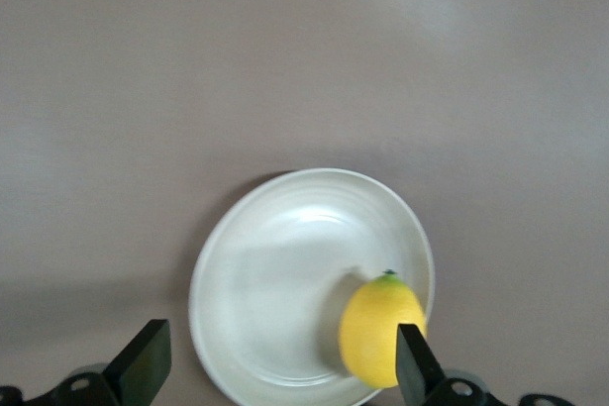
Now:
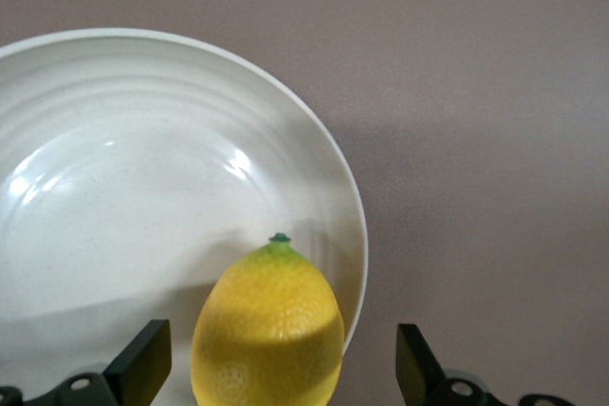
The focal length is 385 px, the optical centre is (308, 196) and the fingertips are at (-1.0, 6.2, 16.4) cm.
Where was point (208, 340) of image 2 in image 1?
[351, 329]
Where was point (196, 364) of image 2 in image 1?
[344, 343]
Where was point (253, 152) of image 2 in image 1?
[367, 222]
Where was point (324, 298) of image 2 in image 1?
[416, 304]
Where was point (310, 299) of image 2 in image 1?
[409, 305]
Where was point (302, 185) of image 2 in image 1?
[394, 241]
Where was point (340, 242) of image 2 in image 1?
[415, 272]
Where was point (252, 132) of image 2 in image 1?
[367, 211]
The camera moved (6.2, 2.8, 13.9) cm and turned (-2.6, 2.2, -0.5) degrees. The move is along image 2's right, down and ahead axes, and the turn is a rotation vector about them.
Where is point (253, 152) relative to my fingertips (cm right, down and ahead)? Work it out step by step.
Same point in image 1: (367, 222)
Lens distortion: small
With the camera's turn undone = (367, 222) rotated by (2.6, -2.2, 0.5) degrees = (352, 205)
Parallax in x = 352 - 253 = 99 px
Pixels from centre = 352 - 308 = 44 px
Depth = (focal length * move right - pixels from centre * move ahead) / parallax = (385 * 6.2 - 44 * 13.9) / 99 = (2387 - 611.6) / 99 = 1775.4 / 99 = 17.9 cm
Right of the camera = (x - centre x) * depth / focal length = (253 - 308) * 17.9 / 385 = -2.6 cm
Down from the camera = (y - centre y) * depth / focal length = (152 - 196) * 17.9 / 385 = -2.0 cm
Offset = (right, down, depth) - fingertips = (-2.6, -2.0, 17.9) - (-1.0, 6.2, 16.4) = (-1.6, -8.2, 1.5) cm
Would closing now pinch that exact spot? no
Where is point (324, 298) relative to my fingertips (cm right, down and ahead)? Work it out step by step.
Same point in image 1: (416, 304)
Lens distortion: small
With the camera's turn undone = (416, 304) rotated by (2.6, -2.2, 0.5) degrees = (398, 285)
Parallax in x = 398 - 324 = 74 px
Pixels from centre = 398 - 308 = 90 px
Depth = (focal length * move right - pixels from centre * move ahead) / parallax = (385 * 6.2 - 90 * 13.9) / 74 = (2387 - 1251) / 74 = 1136 / 74 = 15.4 cm
Right of the camera = (x - centre x) * depth / focal length = (324 - 308) * 15.4 / 385 = 0.6 cm
Down from the camera = (y - centre y) * depth / focal length = (298 - 196) * 15.4 / 385 = 4.1 cm
Offset = (right, down, depth) - fingertips = (0.6, 4.1, 15.4) - (-1.0, 6.2, 16.4) = (1.6, -2.1, -1.0) cm
Would closing now pinch that exact spot? no
